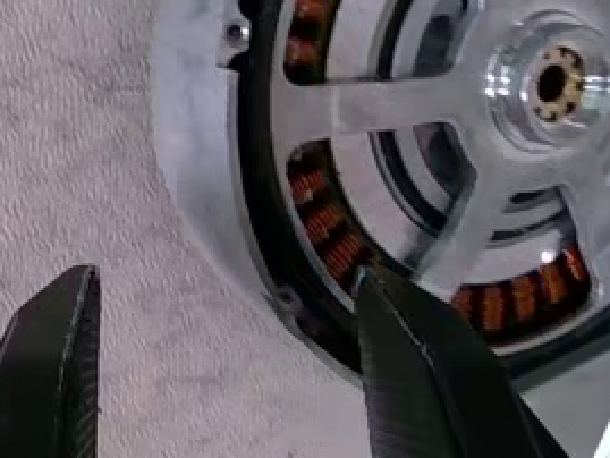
The spoked rotor at (x=549, y=78) and the surface at (x=570, y=327) sit about 4.3 cm from each other.
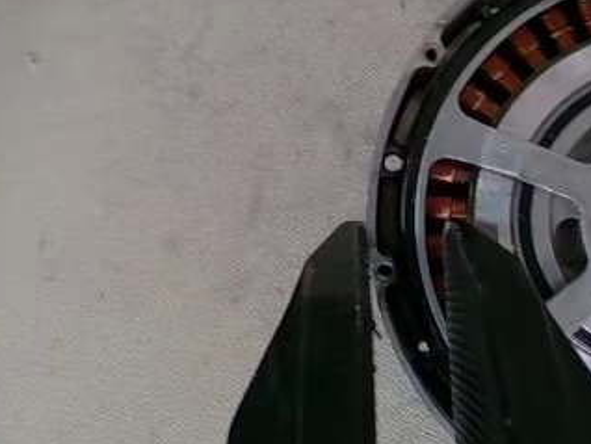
The surface at (x=407, y=25) and the surface at (x=242, y=318) sit about 7.7 cm from each other.
